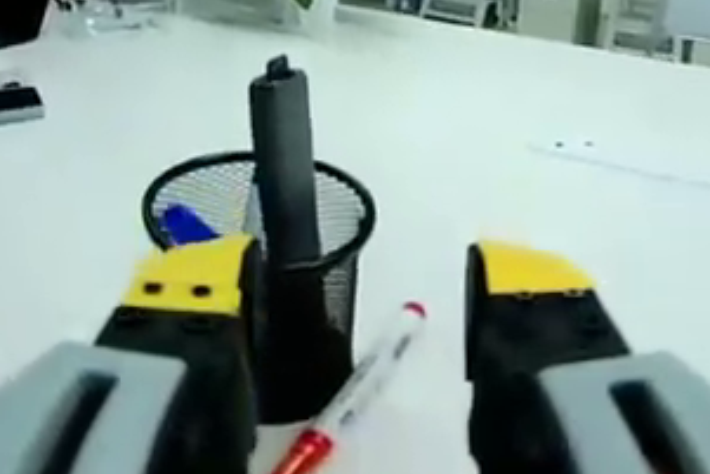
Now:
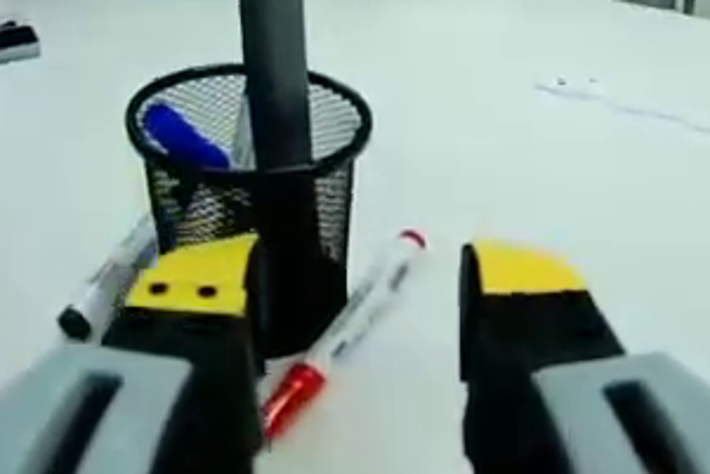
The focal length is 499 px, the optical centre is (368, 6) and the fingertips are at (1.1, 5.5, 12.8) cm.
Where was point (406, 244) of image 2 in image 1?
[409, 316]
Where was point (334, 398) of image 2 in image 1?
[342, 460]
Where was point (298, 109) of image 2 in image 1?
[305, 208]
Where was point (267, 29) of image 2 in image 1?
[277, 137]
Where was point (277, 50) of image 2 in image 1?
[286, 156]
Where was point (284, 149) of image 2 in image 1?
[293, 245]
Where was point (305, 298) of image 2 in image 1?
[314, 371]
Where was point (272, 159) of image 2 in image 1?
[282, 255]
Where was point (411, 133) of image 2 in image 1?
[412, 199]
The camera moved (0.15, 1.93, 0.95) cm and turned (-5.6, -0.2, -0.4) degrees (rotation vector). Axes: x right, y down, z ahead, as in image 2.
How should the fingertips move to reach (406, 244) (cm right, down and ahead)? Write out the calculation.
In image 1: (409, 316)
Lens distortion: too large to triangulate
Depth: about 21.6 cm
Right of the camera: about 1.8 cm
Down from the camera: about 11.2 cm
From the fingertips = (right, down, depth) - fingertips = (1.8, 11.2, 21.6) - (1.1, 5.5, 12.8) = (0.7, 5.7, 8.8) cm
Between the fingers? no
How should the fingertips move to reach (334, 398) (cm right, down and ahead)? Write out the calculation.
In image 1: (342, 460)
Lens distortion: too large to triangulate
Depth: about 14.2 cm
Right of the camera: about -1.3 cm
Down from the camera: about 14.6 cm
From the fingertips = (right, down, depth) - fingertips = (-1.3, 14.6, 14.2) - (1.1, 5.5, 12.8) = (-2.4, 9.1, 1.4) cm
Between the fingers? no
